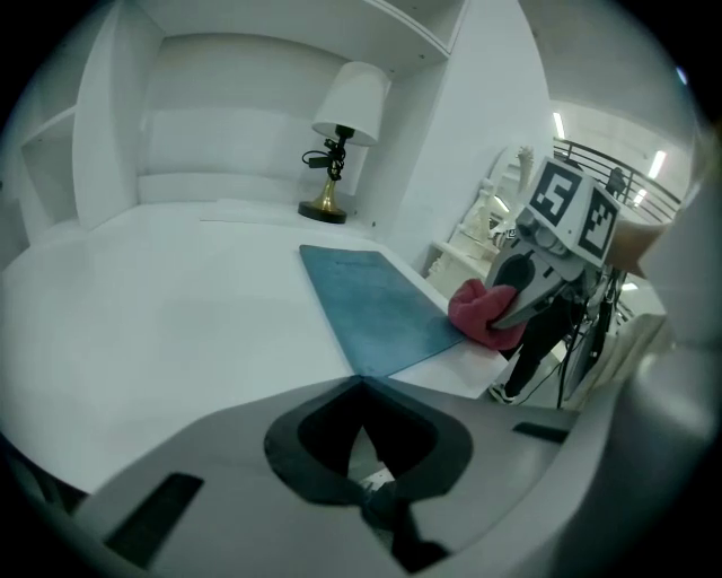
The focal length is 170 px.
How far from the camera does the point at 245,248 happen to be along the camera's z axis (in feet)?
0.669

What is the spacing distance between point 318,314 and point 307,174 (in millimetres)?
500

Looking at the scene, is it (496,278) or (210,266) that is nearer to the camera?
(210,266)

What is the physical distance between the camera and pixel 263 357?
97 mm

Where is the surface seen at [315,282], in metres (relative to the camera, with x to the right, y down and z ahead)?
(-0.048, -0.010, 0.180)

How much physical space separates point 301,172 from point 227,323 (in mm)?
516

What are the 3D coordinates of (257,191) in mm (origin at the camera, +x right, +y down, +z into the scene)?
(-291, -291, 404)

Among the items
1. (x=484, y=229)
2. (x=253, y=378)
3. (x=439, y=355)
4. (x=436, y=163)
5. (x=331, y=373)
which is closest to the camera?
(x=253, y=378)

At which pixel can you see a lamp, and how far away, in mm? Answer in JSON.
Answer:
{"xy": [336, 141], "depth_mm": 352}

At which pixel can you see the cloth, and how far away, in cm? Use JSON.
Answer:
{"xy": [484, 311], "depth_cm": 16.1}

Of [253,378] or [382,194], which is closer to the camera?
[253,378]

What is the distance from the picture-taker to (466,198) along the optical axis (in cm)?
74.2

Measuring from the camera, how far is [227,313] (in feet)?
0.372

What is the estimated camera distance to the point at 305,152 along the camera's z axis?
41.0 cm

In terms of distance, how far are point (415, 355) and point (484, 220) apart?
3.430 ft

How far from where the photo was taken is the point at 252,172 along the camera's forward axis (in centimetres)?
38.3

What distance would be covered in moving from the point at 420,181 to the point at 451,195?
0.228 meters

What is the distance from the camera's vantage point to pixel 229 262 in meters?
0.168

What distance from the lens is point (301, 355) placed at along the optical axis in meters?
0.109
